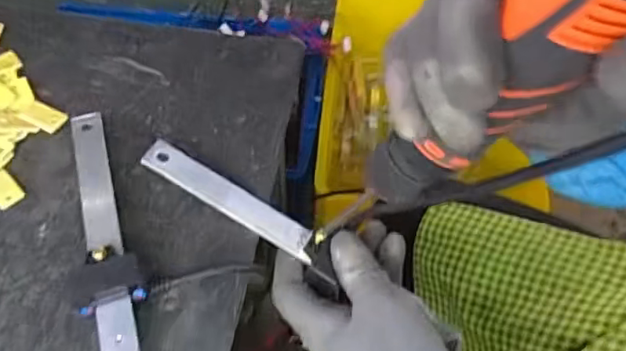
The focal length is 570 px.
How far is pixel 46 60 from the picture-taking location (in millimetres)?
463

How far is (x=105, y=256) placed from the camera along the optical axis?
13.31 inches

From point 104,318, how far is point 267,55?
9.44 inches

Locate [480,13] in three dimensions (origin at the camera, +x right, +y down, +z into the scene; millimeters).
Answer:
(57, -56, 197)

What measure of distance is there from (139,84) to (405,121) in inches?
11.32

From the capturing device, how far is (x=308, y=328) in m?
0.346

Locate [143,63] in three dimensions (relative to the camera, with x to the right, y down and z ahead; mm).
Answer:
(-136, -90, 460)

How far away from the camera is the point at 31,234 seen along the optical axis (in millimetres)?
377

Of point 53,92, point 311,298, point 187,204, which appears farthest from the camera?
point 53,92

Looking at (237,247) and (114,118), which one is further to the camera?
(114,118)

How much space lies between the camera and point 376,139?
1.341 m

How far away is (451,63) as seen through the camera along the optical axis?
200 millimetres

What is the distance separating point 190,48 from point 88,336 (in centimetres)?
24.1

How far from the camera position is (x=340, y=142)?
1.344 m

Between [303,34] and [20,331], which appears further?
[303,34]

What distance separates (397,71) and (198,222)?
20.3 cm

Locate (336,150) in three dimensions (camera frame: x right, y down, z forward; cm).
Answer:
(5.4, -6.0, 134.2)

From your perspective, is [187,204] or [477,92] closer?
[477,92]

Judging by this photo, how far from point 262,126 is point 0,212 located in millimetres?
188

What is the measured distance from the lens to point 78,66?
1.506ft

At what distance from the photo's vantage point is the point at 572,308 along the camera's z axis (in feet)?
1.652

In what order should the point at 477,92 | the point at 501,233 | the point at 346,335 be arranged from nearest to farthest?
the point at 477,92, the point at 346,335, the point at 501,233

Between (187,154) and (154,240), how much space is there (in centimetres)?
6.2
